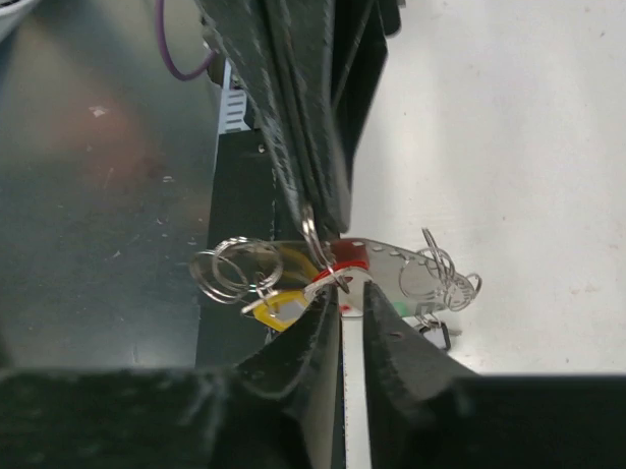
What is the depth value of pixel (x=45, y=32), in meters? 0.606 m
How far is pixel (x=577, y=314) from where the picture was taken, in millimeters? 323 mm
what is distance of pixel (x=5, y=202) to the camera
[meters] 0.508 m
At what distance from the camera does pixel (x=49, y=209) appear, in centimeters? 49.0 cm
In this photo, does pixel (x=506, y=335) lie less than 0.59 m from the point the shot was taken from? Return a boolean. true
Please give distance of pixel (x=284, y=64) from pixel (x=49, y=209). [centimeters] 45.6 cm
